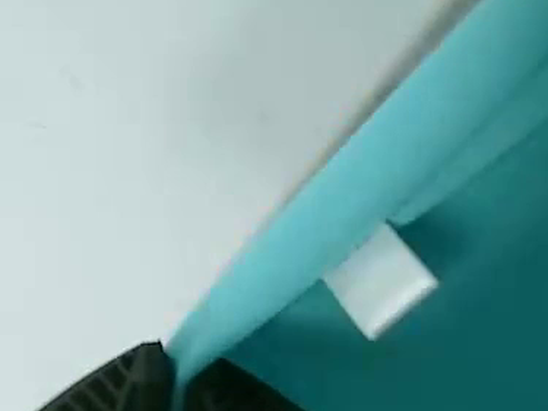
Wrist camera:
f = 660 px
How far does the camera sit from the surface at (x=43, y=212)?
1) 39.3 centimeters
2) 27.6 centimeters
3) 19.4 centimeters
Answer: 2
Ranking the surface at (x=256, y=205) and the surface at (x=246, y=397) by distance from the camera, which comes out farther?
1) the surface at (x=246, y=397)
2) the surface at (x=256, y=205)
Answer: 2
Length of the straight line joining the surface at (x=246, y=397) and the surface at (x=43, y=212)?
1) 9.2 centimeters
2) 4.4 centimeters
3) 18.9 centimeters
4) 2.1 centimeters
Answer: 3
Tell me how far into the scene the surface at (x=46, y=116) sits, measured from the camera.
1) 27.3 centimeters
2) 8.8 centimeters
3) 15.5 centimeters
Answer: 1
